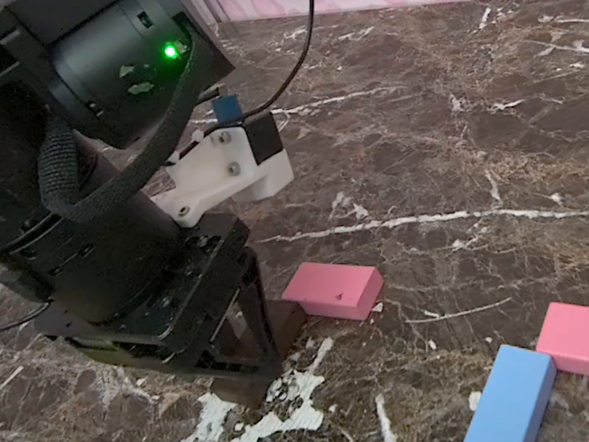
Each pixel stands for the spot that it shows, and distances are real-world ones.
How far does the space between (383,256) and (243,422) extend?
124 mm

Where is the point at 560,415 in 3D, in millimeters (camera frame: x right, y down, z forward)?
(128, 90, 278)

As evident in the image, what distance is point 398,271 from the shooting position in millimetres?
399

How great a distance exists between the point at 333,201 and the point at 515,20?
0.823 ft

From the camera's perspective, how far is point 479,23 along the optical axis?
569 millimetres

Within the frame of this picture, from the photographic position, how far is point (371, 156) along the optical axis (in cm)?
50.5

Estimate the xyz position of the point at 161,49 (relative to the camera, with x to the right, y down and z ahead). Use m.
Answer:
(-0.050, -0.066, 0.265)

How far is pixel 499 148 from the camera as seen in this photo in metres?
0.43

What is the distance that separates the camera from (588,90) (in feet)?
1.37

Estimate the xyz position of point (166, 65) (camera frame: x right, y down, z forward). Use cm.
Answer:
(-4.8, -6.1, 26.6)

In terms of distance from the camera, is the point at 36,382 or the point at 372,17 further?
the point at 372,17

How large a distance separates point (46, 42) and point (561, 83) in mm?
351

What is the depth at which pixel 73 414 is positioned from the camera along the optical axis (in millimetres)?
473

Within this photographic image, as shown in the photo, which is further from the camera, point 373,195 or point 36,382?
point 36,382

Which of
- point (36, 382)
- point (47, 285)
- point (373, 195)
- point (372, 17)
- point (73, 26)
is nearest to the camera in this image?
point (73, 26)

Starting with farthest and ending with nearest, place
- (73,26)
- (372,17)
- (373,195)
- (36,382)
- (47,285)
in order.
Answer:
(372,17), (36,382), (373,195), (47,285), (73,26)

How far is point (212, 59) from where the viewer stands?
268 mm

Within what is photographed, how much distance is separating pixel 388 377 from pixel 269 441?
73mm

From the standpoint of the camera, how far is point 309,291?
41.0cm

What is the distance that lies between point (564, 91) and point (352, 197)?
0.615 feet

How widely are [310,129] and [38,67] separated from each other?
1.121ft

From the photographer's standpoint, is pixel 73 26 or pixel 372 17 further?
pixel 372 17

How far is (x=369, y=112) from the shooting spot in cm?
55.2
